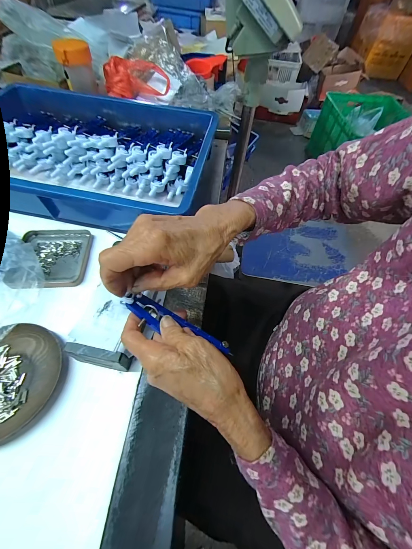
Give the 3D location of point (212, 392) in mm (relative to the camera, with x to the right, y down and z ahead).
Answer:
(5, 83, 165)

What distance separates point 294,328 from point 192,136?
0.422m

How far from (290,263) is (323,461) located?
0.963 m

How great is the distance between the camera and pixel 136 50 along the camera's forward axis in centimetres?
61.6

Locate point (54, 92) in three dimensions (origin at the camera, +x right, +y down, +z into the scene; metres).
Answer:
(-0.315, -0.380, 0.487)

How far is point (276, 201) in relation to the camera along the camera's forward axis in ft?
0.833

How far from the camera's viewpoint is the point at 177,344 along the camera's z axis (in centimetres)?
19.4

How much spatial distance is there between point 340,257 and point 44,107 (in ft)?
3.922

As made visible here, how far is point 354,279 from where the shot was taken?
0.791ft

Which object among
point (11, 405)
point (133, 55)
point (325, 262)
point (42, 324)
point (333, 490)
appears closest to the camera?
point (333, 490)

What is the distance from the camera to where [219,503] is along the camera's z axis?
0.318 metres

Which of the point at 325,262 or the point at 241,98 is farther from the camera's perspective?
the point at 325,262

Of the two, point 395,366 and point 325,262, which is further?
point 325,262

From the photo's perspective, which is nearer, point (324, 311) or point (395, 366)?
point (395, 366)

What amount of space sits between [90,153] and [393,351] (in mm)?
498

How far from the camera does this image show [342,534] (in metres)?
0.153

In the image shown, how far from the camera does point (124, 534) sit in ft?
0.601

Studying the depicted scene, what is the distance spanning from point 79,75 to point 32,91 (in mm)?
108

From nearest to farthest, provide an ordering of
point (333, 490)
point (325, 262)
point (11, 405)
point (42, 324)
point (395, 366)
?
1. point (395, 366)
2. point (333, 490)
3. point (11, 405)
4. point (42, 324)
5. point (325, 262)

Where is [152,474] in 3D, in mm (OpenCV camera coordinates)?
(-46, 175, 204)

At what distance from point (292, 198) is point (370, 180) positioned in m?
0.073

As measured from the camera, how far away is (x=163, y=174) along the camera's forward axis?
421 millimetres

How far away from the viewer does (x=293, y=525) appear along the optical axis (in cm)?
15.7
